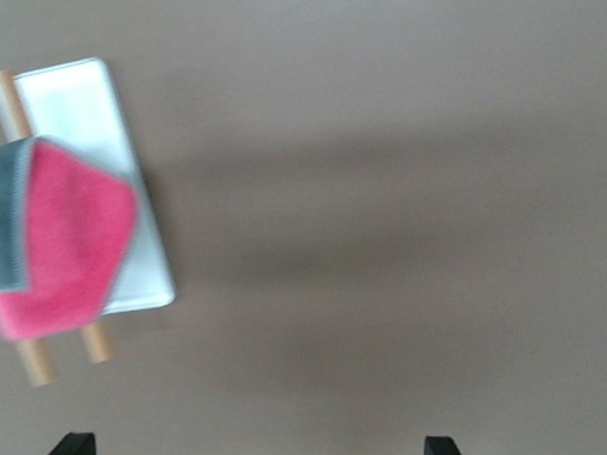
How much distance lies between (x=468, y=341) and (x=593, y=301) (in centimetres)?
11.8

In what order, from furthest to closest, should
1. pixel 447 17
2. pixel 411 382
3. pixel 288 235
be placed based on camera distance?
1. pixel 411 382
2. pixel 288 235
3. pixel 447 17

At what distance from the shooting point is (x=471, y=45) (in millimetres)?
448

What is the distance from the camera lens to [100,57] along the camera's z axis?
0.48 meters

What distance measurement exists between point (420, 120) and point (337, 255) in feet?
0.47

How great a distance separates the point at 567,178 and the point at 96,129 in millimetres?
417

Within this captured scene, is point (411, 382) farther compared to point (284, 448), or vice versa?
point (284, 448)

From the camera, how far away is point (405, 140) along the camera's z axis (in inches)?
18.84

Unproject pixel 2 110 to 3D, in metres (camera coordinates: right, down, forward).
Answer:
(-0.279, -0.108, 0.509)

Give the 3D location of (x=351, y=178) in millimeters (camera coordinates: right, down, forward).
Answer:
(42, -44, 494)

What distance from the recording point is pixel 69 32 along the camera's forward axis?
1.570 feet

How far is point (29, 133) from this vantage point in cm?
40.9

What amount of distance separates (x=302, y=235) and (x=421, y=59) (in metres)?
0.18

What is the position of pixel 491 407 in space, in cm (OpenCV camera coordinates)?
(19.0, 18.1, 55.7)

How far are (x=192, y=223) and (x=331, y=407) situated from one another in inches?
9.44

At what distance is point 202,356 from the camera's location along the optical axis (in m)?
0.58

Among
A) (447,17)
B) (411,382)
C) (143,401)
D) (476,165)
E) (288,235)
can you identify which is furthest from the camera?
(143,401)

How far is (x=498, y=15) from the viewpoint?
0.44m

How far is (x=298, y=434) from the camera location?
0.59 meters

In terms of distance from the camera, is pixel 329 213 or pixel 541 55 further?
pixel 329 213

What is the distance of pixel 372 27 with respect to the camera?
0.45 meters

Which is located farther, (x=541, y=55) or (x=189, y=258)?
(x=189, y=258)

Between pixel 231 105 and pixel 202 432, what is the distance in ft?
1.18
